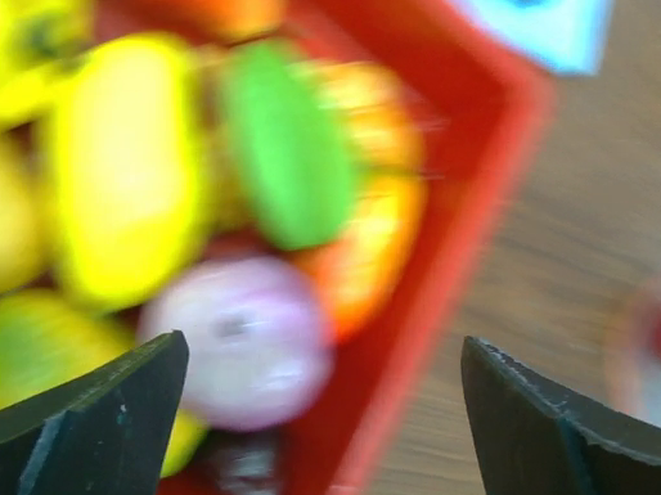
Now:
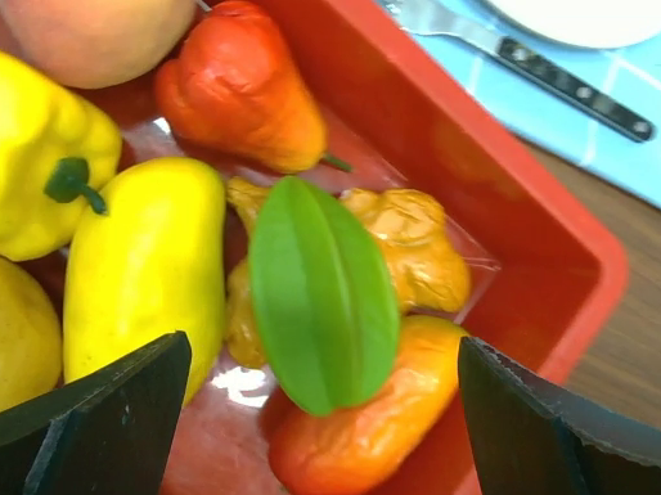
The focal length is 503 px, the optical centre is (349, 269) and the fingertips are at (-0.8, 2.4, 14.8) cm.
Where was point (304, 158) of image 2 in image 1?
[253, 17]
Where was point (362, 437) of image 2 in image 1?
[352, 277]
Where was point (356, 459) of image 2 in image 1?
[350, 297]
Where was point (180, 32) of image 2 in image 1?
out of view
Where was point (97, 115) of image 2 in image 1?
out of view
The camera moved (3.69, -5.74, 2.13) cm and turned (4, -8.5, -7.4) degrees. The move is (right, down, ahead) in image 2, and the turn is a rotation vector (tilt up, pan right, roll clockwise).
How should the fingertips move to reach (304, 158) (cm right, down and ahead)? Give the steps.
Match in image 1: (253, 17)
Lens distortion: small
Without the rotation = (253, 17) rotated by (-4, 8.5, 7.4) degrees = (360, 57)
Disparity in y = 57 − 158 = -101 px
Pixels from centre = 57 − 269 = -212 px
Depth = (focal length × move down − pixels from centre × move ahead) ÷ disparity = (503 × (-5.74) − (-212) × 2.13) ÷ (-101) = (-2887.22 − (-451.56)) ÷ (-101) = -2435.66 ÷ (-101) = 24.1 cm
Right of the camera = (x − centre x) × depth ÷ focal length = (304 − 349) × 24.1 ÷ 503 = -2.2 cm
Down from the camera = (y − centre y) × depth ÷ focal length = (158 − 269) × 24.1 ÷ 503 = -5.3 cm
From the fingertips = (right, down, depth) − fingertips = (-2.2, -5.3, 24.1) − (-0.8, 2.4, 14.8) = (-1.4, -7.7, 9.3) cm
Would the fingertips close on that exact spot? no
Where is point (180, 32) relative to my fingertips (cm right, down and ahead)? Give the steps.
Match in image 1: out of view, so can't triangulate
Estimated depth ≈ 19.1 cm
Right of the camera = (x − centre x) × depth ÷ focal length = (180 − 349) × 19.1 ÷ 503 = -6.4 cm
Down from the camera = (y − centre y) × depth ÷ focal length = (32 − 269) × 19.1 ÷ 503 = -9.0 cm
From the fingertips = (right, down, depth) − fingertips = (-6.4, -9.0, 19.1) − (-0.8, 2.4, 14.8) = (-5.6, -11.4, 4.3) cm
Would the fingertips close on that exact spot? no
